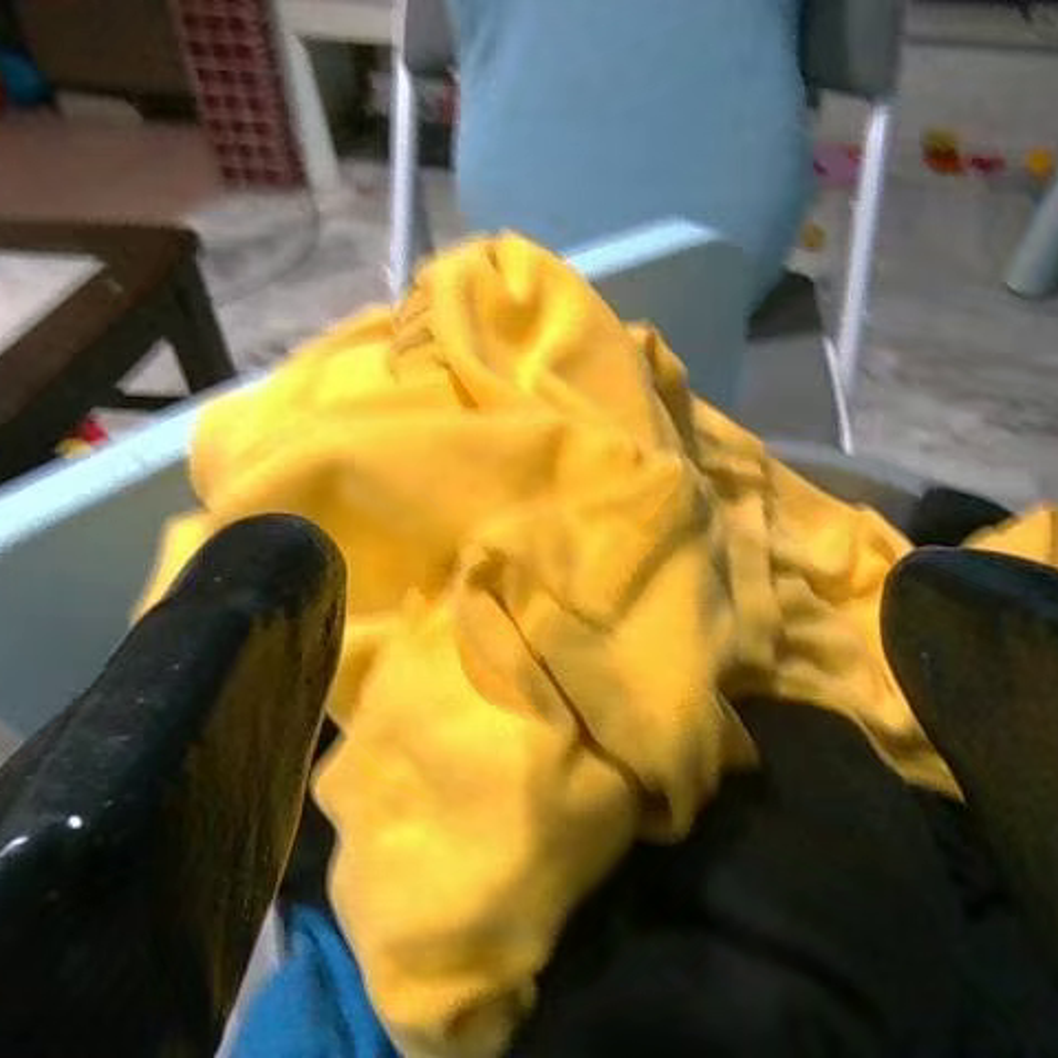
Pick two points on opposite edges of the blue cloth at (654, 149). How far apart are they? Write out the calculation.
True size ≈ 30.0 cm
Edge pixels: (457, 149), (810, 149)
Size in the image = 810 - 457 = 353 px
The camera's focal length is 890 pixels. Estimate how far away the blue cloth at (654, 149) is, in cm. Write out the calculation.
Depth = focal length * true size / size in the image = 890 * 30.0 / 353 = 75.6 cm
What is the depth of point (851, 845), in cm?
20.3
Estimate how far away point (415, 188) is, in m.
0.828
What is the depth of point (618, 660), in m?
0.184
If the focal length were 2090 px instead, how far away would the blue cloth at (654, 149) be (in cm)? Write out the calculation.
Depth = focal length * true size / size in the image = 2090 * 30.0 / 353 = 177.6 cm
